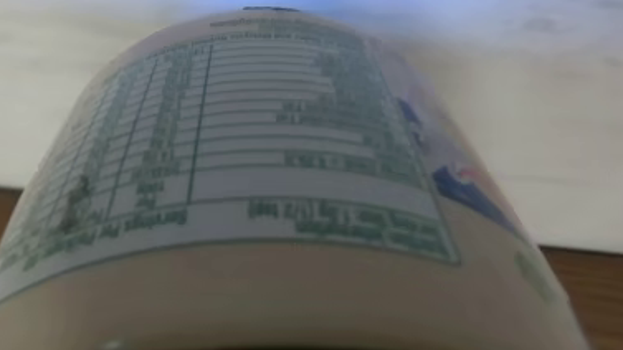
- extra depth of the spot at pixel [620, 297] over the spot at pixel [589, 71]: 95 millimeters
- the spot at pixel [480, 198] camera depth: 79 millimeters
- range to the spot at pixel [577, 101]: 182 millimeters
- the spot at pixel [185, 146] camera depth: 71 millimeters
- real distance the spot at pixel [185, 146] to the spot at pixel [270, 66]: 22 millimeters
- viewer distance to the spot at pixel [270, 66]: 85 millimeters
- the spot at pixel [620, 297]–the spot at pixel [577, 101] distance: 128 millimeters
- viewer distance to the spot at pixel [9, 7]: 142 millimeters
